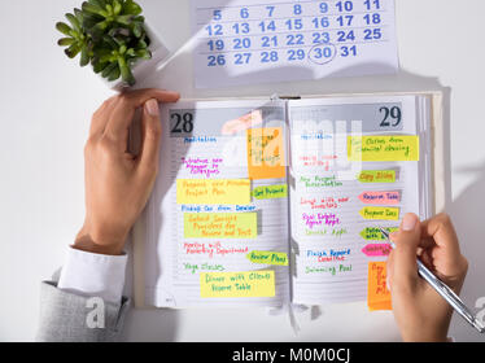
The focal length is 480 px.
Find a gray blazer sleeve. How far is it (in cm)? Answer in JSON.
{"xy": [77, 316], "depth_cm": 45.6}
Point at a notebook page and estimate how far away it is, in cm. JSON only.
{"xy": [350, 188], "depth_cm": 48.2}
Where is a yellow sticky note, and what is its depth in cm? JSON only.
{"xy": [237, 284], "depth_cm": 48.3}
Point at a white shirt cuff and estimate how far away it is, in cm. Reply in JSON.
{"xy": [94, 275], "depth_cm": 46.4}
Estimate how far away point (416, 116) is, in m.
0.48
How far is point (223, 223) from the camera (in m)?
0.48
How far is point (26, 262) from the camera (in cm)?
50.0
